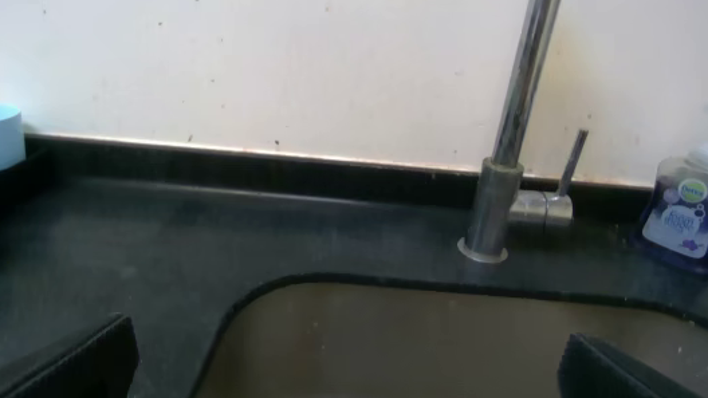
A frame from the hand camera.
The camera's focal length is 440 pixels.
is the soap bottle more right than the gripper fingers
yes
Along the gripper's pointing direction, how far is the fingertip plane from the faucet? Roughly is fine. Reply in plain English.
Only counting the approach direction, the faucet is forward of the fingertip plane by 28 cm.
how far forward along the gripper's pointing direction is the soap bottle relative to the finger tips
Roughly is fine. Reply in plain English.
Counting only the direction the gripper points, the soap bottle is ahead of the jaw tips by 29 cm.
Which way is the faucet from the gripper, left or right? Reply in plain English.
Compared with the jaws, the faucet is off to the right.
